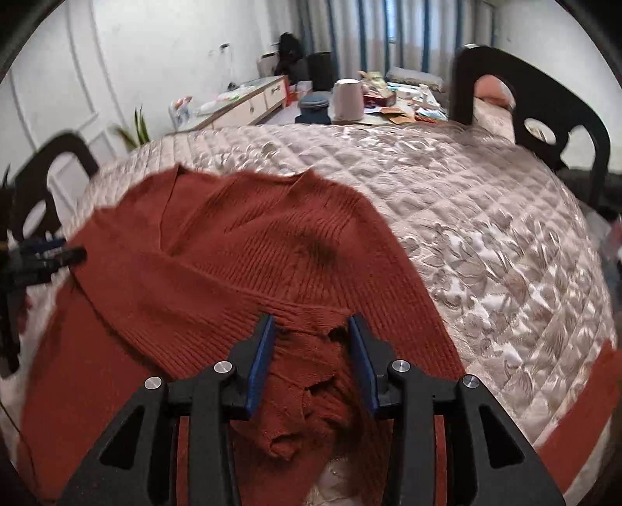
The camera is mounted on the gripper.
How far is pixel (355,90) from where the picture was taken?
The camera's distance to pixel (355,90) comes out to 87.5 centimetres.
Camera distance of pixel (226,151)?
The camera's distance to pixel (226,151) comes out to 29.7 centimetres.
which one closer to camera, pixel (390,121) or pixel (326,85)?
Of pixel (390,121) and pixel (326,85), the lower depth value goes to pixel (390,121).
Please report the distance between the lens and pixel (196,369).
The depth at pixel (196,369) is 11.0 centimetres.
